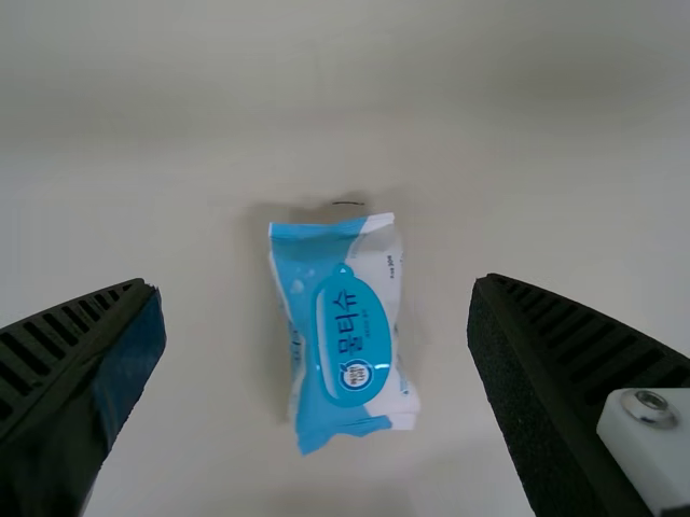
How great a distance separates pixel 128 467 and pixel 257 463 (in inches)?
3.24

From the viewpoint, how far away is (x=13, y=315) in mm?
262

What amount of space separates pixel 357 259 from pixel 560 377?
0.179 metres

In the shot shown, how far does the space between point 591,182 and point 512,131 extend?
0.257ft

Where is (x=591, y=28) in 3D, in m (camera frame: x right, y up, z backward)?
(0.199, 0.181, -0.336)

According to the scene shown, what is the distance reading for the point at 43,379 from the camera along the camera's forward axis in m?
0.075

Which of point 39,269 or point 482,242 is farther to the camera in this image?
point 482,242

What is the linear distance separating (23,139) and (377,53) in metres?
0.243

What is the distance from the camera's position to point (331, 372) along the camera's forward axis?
24.2 centimetres

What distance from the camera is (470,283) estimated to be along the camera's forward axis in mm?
316

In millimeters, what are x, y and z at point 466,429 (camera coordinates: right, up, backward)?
(91, -133, -313)

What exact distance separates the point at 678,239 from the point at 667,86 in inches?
5.04

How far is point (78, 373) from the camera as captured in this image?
0.079m

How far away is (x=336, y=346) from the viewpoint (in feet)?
0.793

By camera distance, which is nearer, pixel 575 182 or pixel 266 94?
pixel 266 94

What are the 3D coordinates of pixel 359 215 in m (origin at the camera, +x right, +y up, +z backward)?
(0.010, 0.026, -0.301)

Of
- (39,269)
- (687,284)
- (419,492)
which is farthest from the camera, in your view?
(687,284)

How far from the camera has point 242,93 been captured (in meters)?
0.288

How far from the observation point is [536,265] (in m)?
0.325

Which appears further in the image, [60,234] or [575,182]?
[575,182]

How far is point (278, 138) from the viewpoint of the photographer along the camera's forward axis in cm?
29.2

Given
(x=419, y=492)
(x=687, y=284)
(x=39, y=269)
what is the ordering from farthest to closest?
(x=687, y=284)
(x=419, y=492)
(x=39, y=269)

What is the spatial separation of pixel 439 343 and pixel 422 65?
207mm
